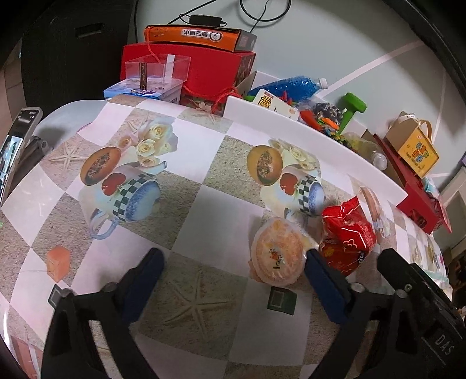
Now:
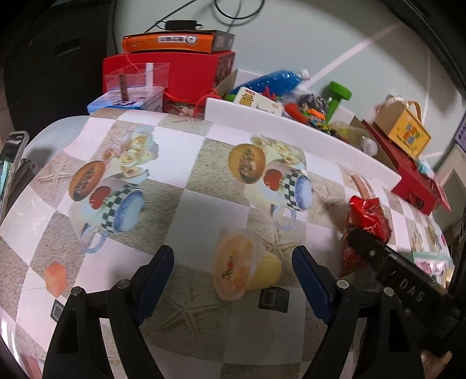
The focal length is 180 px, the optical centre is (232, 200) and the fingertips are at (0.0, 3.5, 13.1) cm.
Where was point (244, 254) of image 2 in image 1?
[256, 254]
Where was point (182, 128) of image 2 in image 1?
[202, 123]
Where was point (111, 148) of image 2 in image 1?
[128, 135]
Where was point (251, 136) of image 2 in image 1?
[269, 139]
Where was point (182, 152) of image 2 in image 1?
[201, 147]
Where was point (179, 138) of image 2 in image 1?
[199, 132]
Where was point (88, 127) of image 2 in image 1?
[105, 112]
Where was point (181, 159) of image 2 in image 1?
[200, 154]
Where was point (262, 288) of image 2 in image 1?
[272, 288]
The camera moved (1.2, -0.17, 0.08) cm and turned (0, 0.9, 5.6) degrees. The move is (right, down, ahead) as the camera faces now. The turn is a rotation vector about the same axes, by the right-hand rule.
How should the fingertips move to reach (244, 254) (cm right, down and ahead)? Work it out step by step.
In image 1: (256, 254)
Lens distortion: too large to triangulate
Depth ≈ 13.2 cm
Right of the camera = (x − centre x) × depth ÷ focal length = (244 − 232) × 13.2 ÷ 180 = 0.9 cm
Down from the camera = (y − centre y) × depth ÷ focal length = (254 − 200) × 13.2 ÷ 180 = 4.0 cm
Offset = (right, down, depth) − fingertips = (0.9, 4.0, 13.2) − (0.0, 3.5, 13.1) = (0.9, 0.5, 0.1) cm
Between the fingers? yes
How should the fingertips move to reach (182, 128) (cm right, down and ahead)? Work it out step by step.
In image 1: (202, 123)
Lens distortion: too large to triangulate
Depth ≈ 18.9 cm
Right of the camera ≈ -5.7 cm
Down from the camera ≈ -8.3 cm
Offset = (right, down, depth) − fingertips = (-5.7, -8.3, 18.9) − (0.0, 3.5, 13.1) = (-5.7, -11.8, 5.8) cm
Between the fingers? no
